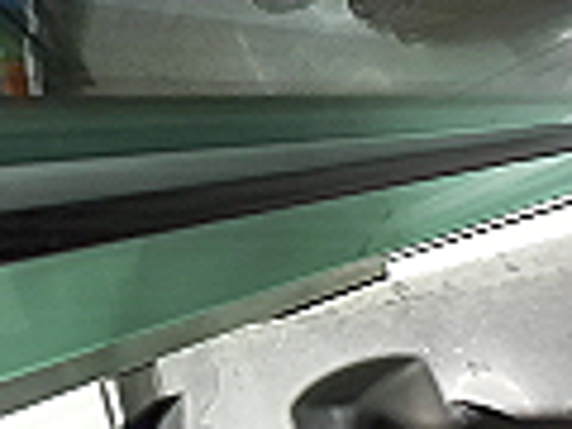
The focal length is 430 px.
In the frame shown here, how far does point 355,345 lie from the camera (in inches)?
61.87

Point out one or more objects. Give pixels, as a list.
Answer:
- dark strip [216,193]

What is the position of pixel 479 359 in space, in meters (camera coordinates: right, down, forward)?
(0.515, 0.391, 1.202)

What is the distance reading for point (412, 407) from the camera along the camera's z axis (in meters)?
0.15

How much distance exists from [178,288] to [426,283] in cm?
124.7

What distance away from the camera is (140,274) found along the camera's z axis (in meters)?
0.13

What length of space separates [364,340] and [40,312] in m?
1.51

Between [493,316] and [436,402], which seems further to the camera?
[493,316]

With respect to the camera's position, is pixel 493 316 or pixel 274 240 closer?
pixel 274 240

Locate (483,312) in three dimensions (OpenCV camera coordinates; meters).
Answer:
(0.514, 0.256, 1.171)

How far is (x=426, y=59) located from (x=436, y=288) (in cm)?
113.5

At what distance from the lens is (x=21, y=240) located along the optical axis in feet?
0.37

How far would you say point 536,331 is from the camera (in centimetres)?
106.9

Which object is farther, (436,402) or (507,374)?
(507,374)

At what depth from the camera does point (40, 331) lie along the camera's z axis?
4.63 inches

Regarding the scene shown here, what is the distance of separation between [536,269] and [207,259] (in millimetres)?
1088

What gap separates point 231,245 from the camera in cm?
15.0

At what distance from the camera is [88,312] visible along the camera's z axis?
0.12 meters
